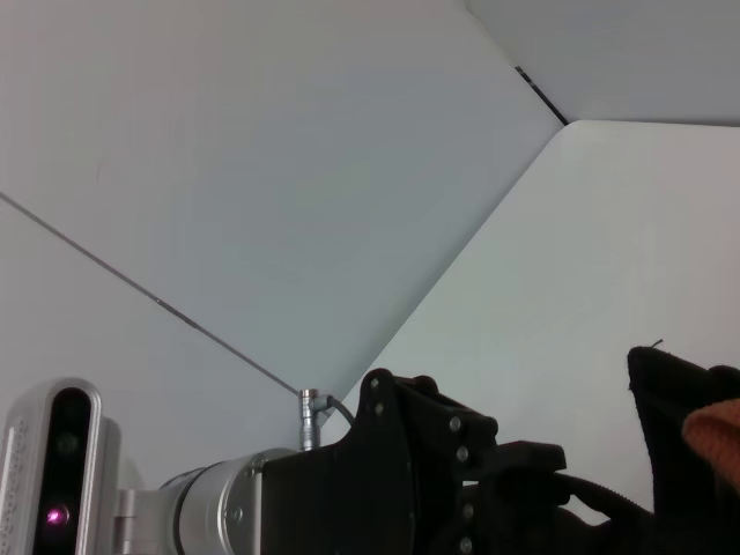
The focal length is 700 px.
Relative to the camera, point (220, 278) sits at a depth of 67.5 centimetres.
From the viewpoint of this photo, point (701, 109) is 56.3 centimetres away.
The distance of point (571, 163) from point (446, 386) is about 25.5 centimetres.
